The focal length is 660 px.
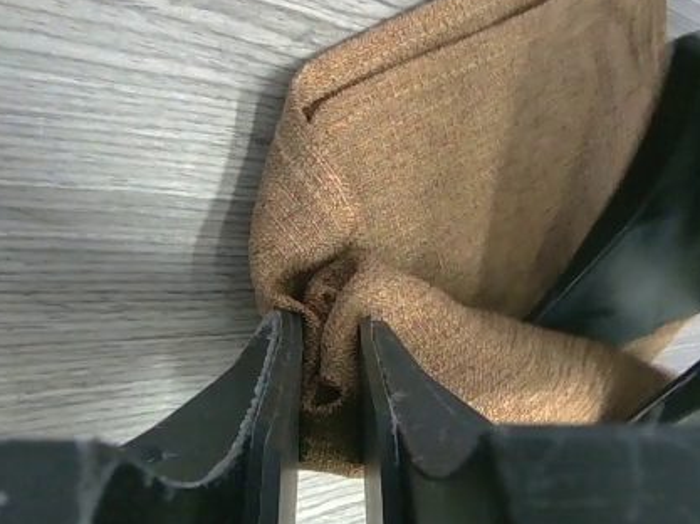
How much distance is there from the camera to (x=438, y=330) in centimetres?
16.6

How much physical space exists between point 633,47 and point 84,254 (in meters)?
0.203

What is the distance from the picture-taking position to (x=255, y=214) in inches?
6.04

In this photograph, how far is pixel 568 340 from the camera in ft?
0.643

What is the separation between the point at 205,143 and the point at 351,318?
51mm

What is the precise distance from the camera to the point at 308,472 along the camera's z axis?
18.5 centimetres

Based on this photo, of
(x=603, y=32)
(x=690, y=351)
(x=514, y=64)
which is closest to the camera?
(x=514, y=64)

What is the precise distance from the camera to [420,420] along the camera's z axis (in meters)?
0.086

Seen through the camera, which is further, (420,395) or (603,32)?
(603,32)

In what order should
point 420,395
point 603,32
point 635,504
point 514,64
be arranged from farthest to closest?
point 603,32, point 514,64, point 420,395, point 635,504

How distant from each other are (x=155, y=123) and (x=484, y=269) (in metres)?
0.116

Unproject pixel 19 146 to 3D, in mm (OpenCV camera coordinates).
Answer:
(-62, -22, 122)

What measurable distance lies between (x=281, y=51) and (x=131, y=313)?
0.226ft

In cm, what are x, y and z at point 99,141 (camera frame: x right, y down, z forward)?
(-5.0, -2.4, 13.1)

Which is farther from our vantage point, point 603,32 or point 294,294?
point 603,32

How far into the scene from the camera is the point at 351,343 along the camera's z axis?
5.66 inches

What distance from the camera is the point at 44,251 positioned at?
0.129 meters

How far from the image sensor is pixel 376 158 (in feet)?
0.576

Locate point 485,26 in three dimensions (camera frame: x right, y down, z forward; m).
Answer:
(0.040, -0.070, 0.193)

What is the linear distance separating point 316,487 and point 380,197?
8.4 cm

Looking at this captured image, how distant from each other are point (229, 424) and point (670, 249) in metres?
0.177

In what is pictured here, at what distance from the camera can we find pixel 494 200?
21.0 centimetres

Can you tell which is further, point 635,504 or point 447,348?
point 447,348
